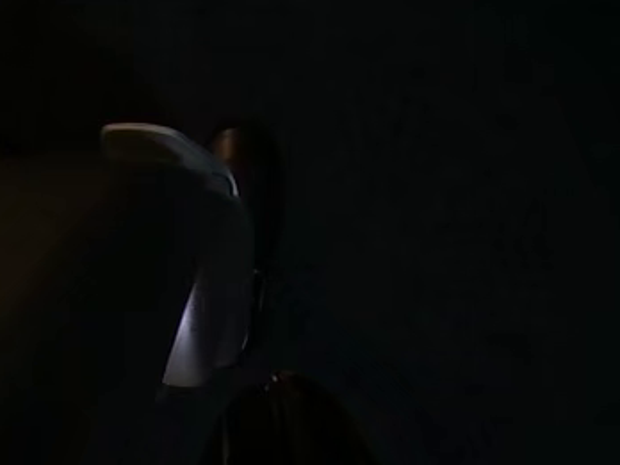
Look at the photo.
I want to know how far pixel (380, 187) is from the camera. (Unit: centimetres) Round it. 60
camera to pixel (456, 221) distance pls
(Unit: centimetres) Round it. 61
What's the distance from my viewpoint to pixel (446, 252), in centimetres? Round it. 61
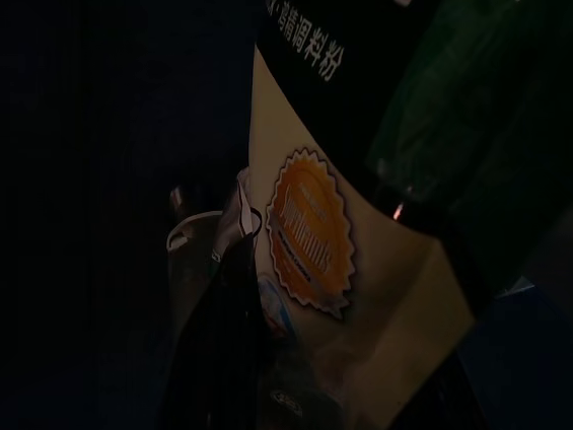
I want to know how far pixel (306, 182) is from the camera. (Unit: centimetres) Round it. 6
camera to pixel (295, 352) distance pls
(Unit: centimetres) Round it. 7
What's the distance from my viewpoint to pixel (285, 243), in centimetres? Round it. 7
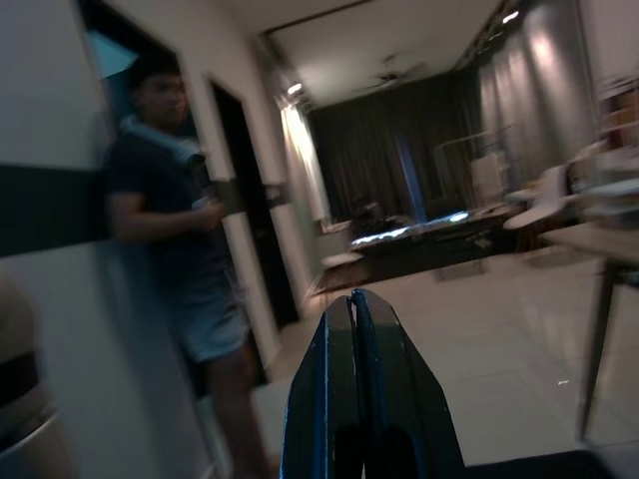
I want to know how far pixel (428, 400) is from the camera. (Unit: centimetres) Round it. 7
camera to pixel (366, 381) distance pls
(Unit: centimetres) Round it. 8
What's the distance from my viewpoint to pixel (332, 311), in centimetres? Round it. 9
